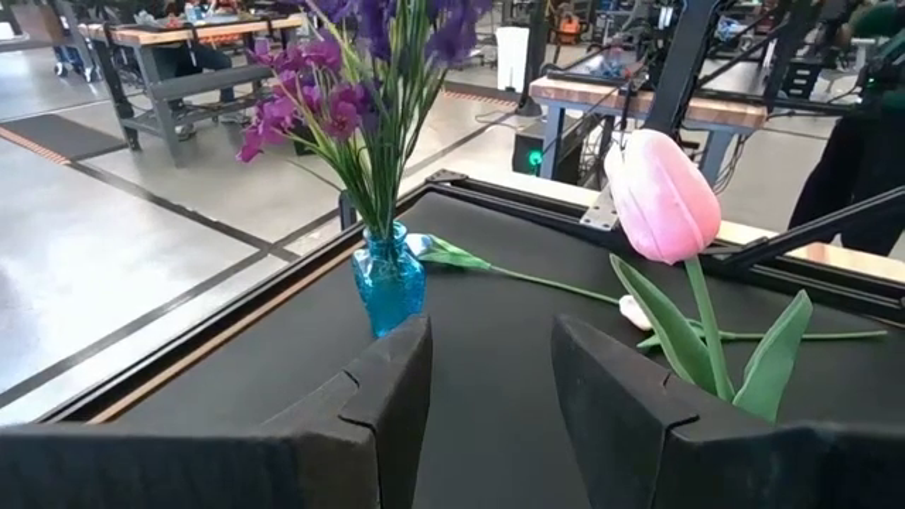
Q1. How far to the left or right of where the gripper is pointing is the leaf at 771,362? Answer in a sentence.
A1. The left/right gap between the gripper fingers and the leaf at 771,362 measures 9.7 centimetres to the right.

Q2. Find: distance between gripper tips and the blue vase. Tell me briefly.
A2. Distance from the fingertips to the blue vase: 37.7 centimetres.

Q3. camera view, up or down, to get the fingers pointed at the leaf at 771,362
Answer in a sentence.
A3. In my own camera frame, to point at the leaf at 771,362 I have to go down.

